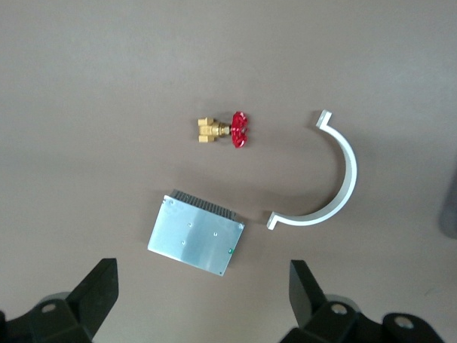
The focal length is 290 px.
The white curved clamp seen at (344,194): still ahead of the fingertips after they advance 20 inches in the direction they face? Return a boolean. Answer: False
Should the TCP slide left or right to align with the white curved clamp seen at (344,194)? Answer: Confirmed: right.
